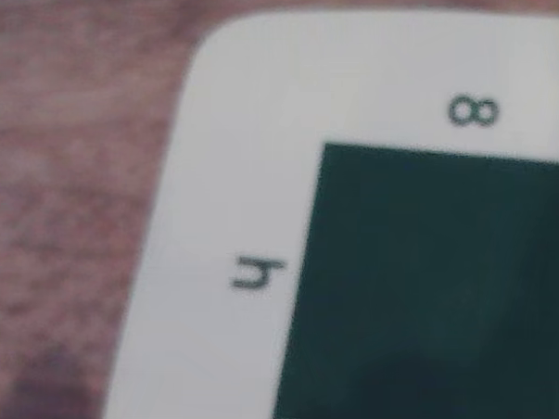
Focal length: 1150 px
Along the camera's viewing axis, the point at (50, 230) is 0.15 m out.
The camera's distance to the point at (288, 121) comes out to 0.15 m.
The distance separating the point at (288, 121) and the point at (13, 339) is roughly 0.05 m.
Along the camera's viewing axis, the point at (13, 339) is 0.15 m out.
Between the point at (199, 54) and the point at (159, 26), the distance is 0.01 m.
The vector from the point at (5, 73) to the point at (50, 230) has a length of 0.03 m.
